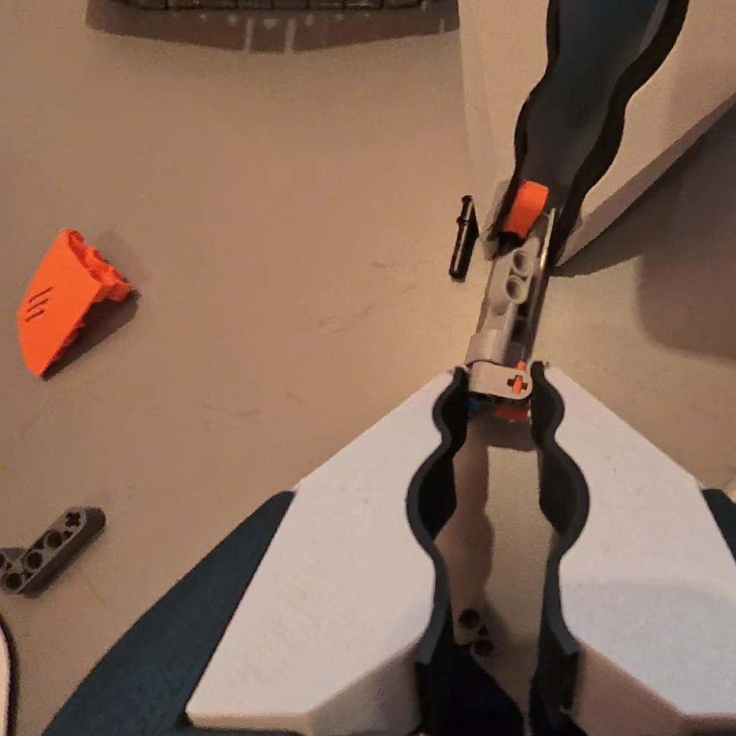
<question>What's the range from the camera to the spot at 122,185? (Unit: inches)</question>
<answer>8.8 in</answer>
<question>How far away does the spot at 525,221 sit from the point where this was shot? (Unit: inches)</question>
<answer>6.4 in</answer>
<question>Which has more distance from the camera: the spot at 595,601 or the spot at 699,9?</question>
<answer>the spot at 699,9</answer>
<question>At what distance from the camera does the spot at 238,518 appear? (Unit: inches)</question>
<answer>7.2 in</answer>
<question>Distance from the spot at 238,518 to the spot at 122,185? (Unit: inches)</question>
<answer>4.5 in</answer>
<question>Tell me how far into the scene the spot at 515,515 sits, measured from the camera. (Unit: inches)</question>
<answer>6.3 in</answer>
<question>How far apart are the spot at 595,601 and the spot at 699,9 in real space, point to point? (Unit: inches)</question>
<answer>4.8 in</answer>
